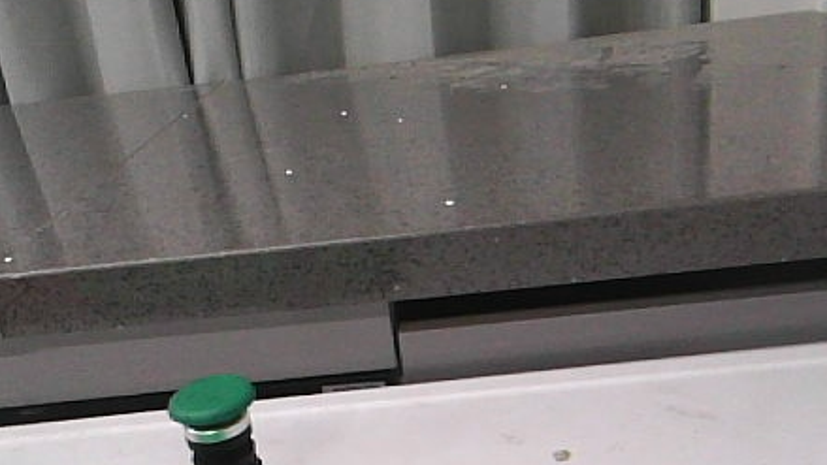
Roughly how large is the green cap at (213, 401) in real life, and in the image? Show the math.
Actual size ≈ 3.6 cm
Endpoints: (170, 401), (251, 401)
Size in the image = 251 - 170 = 81 px
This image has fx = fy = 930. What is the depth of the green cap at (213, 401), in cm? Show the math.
Depth = focal length × actual size / size in the image = 930 × 3.6 / 81 = 41.3 cm
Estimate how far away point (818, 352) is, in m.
0.541
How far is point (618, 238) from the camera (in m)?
0.512
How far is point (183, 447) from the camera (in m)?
0.524
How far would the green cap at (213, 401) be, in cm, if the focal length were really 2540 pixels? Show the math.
Depth = focal length × actual size / size in the image = 2540 × 3.6 / 81 = 112.9 cm
